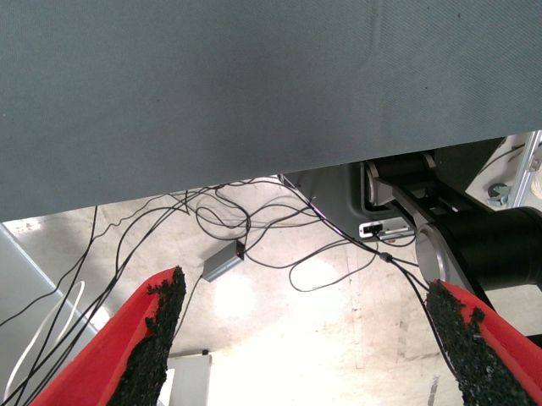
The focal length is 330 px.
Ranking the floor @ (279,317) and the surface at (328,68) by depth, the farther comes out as the floor @ (279,317).
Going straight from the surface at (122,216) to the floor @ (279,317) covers 1.00 m.
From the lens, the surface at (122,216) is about 1.30 m away.
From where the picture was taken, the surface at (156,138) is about 0.20 m away.
